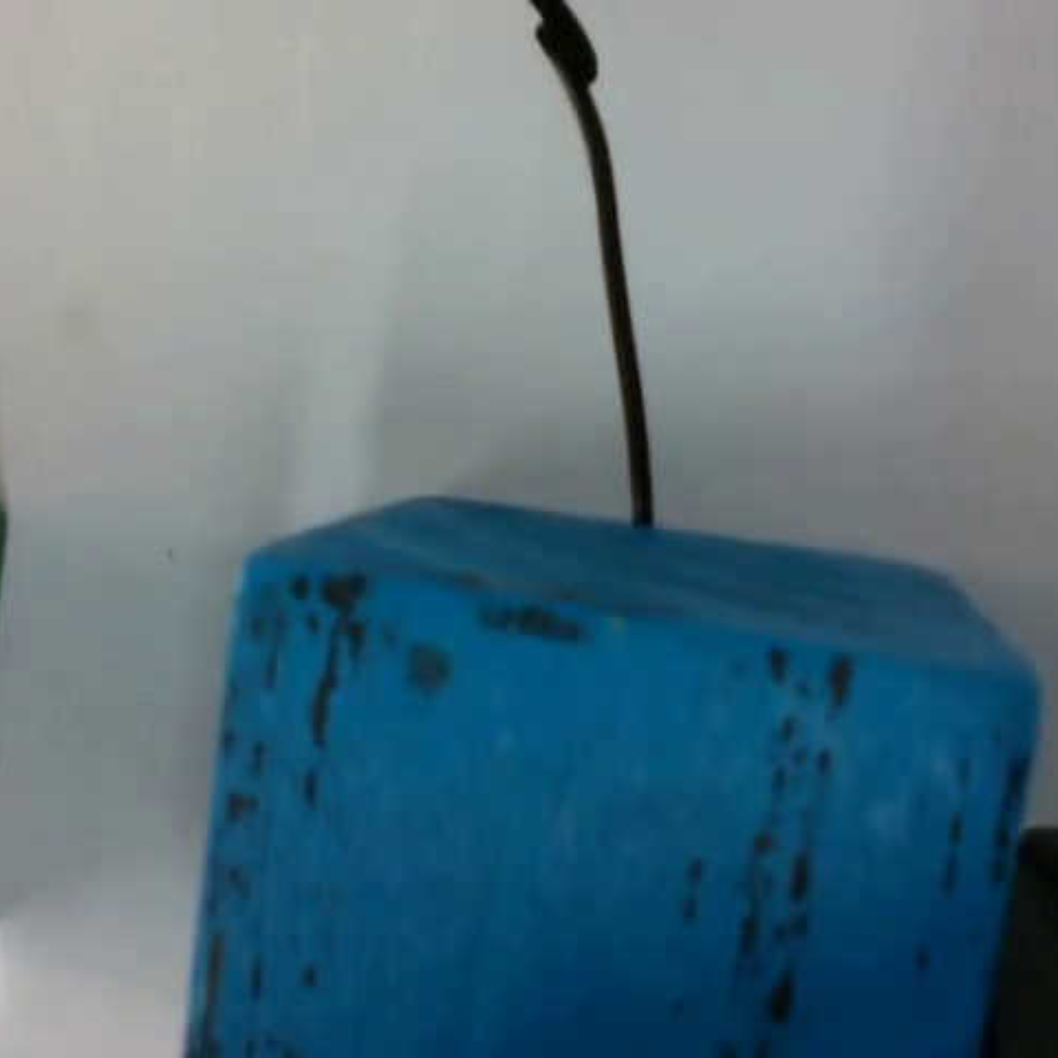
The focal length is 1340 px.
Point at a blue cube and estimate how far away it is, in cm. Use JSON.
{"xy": [574, 787], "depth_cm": 8.5}
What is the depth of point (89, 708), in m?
0.141
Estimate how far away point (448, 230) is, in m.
0.130
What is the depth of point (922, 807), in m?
0.082
